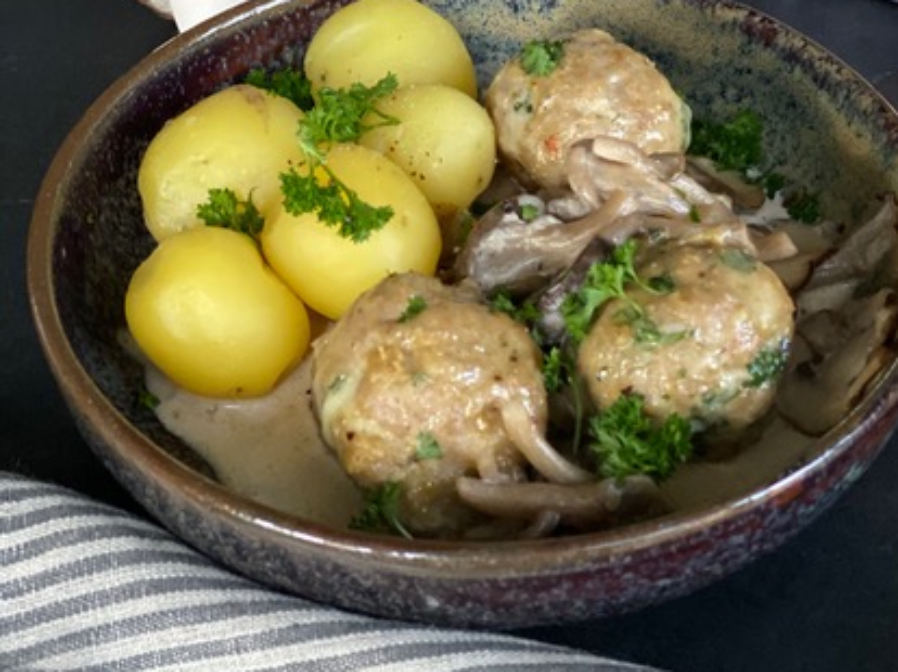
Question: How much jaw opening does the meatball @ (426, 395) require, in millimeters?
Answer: Around 57 millimeters, I'd say.

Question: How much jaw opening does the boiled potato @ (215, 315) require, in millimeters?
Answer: Around 41 millimeters, I'd say.

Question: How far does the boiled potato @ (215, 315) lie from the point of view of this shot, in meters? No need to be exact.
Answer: Looks like 0.58 meters.

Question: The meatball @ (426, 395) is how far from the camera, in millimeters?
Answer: It's about 547 millimeters away.

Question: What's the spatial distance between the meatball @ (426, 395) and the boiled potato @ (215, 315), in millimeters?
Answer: Close to 58 millimeters.

